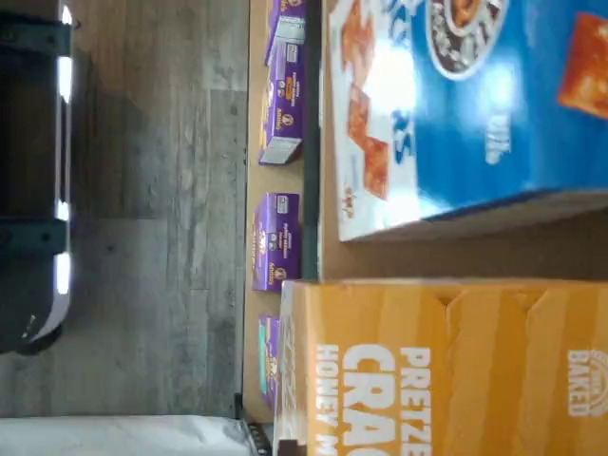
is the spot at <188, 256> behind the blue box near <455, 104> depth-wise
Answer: Yes.
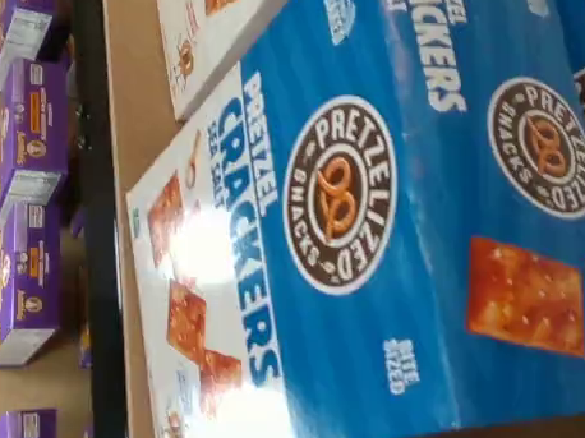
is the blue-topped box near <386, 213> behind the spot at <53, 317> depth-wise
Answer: No.
